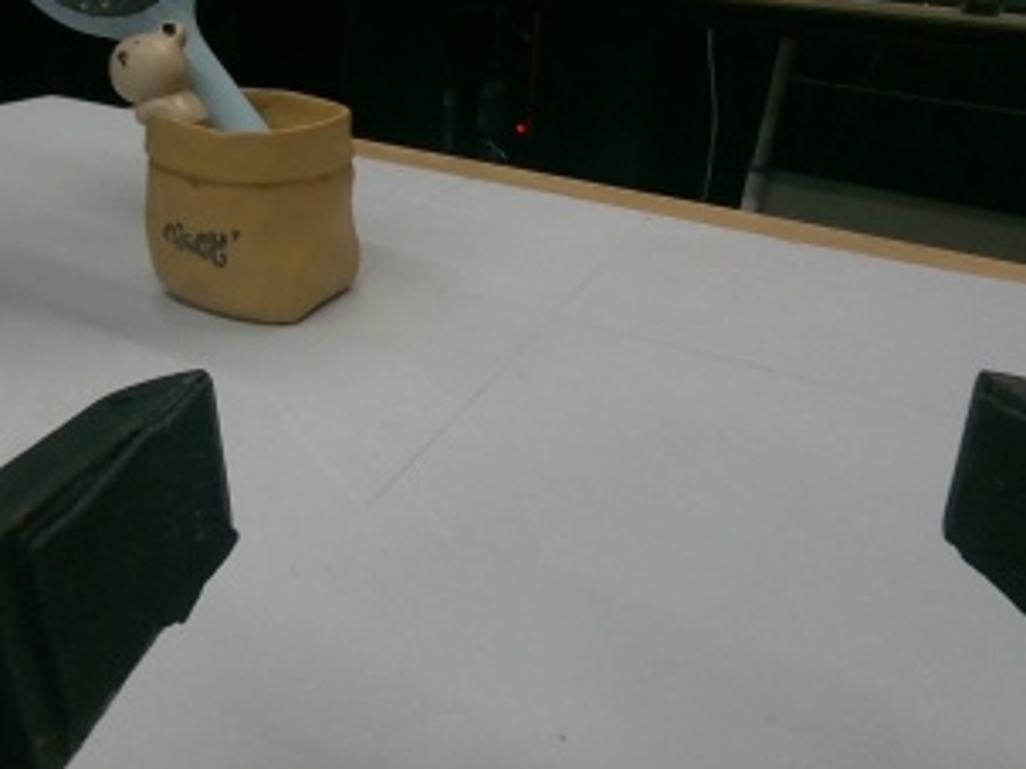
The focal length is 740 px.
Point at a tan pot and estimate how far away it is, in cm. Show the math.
Position in the image: (252, 245)
Opposite edges: (147, 206), (350, 206)
Apparent size = 350 - 147 = 203 px
Actual size ≈ 7.8 cm
Distance from the camera = focal length · actual size / apparent size = 740 · 7.8 / 203 = 28.4 cm
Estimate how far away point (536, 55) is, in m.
1.881
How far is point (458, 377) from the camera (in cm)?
27.0
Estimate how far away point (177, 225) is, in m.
0.280
